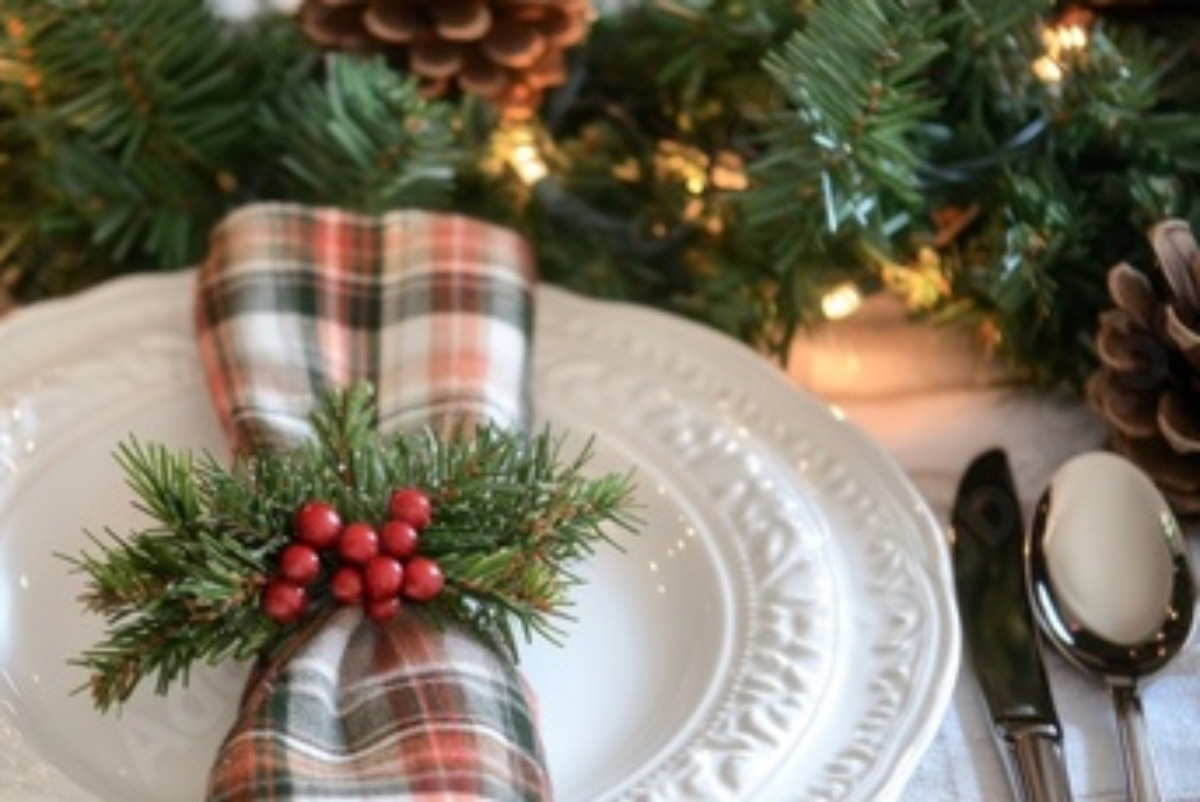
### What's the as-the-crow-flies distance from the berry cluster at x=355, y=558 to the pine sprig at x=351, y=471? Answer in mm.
23 millimeters

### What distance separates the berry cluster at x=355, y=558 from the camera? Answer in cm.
63.6 centimeters

